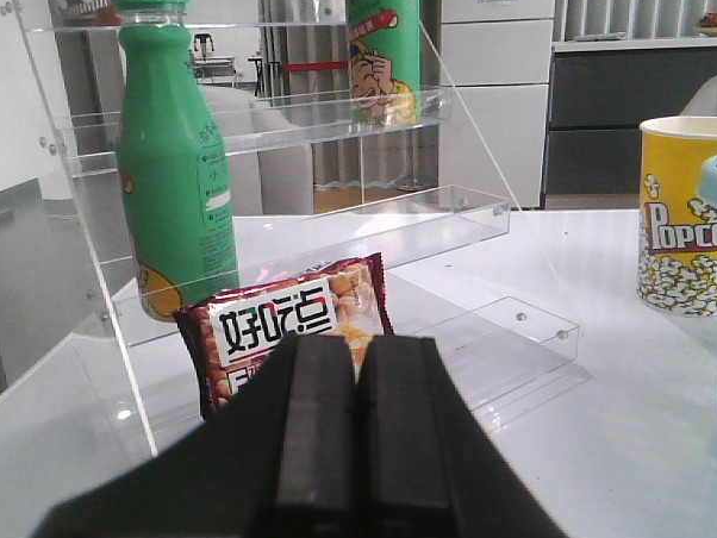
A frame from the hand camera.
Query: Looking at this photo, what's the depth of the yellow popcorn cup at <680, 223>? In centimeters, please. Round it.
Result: 54 centimetres
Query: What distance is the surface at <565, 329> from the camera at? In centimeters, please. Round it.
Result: 55 centimetres
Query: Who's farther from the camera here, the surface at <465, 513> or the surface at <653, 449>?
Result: the surface at <653, 449>
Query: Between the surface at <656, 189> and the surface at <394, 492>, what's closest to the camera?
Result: the surface at <394, 492>
